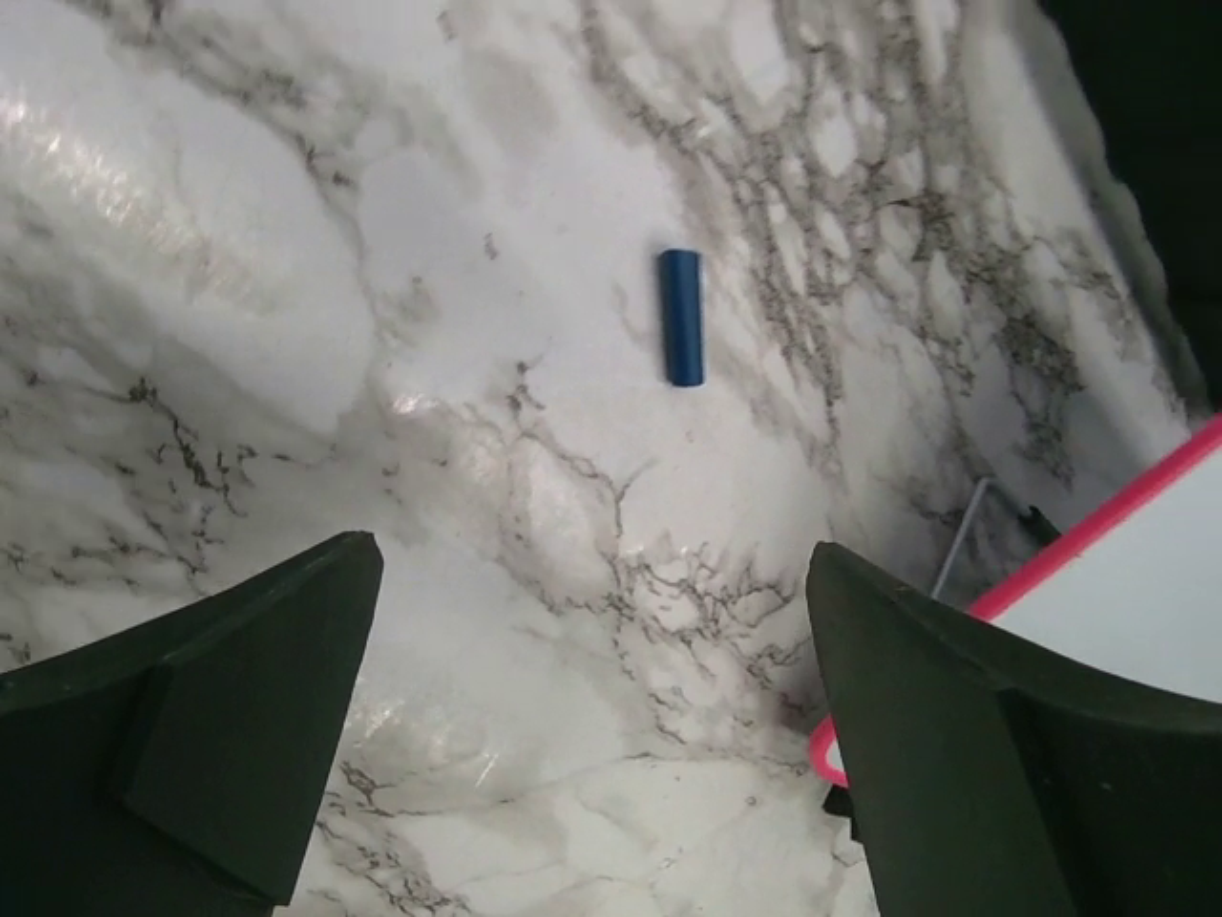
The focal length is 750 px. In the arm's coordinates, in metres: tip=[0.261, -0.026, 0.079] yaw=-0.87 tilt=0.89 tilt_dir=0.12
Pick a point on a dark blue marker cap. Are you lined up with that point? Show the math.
Dark blue marker cap: pixel (676, 262)
Spot straight below the gripper: (450, 499)
Offset right in the picture ≈ 0.070 m
Offset up in the picture ≈ 0.066 m
Picture right, in the arm's axes = (cos(yaw), sin(yaw)) = (cos(-0.87), sin(-0.87)) = (0.645, -0.764)
Picture up, in the arm's axes = (-sin(yaw), cos(yaw)) = (0.764, 0.645)
Move = offset right * picture right + offset up * picture up = 0.070 * (0.645, -0.764) + 0.066 * (0.764, 0.645) = (0.096, -0.011) m
Goal = tip + move = (0.261, -0.026) + (0.096, -0.011) = (0.357, -0.037) m
Length of the move = sqrt(0.096^2 + (-0.011)^2) = 0.097 m
Lined up (within 0.02 m)? 0.097 >= 0.02, so no
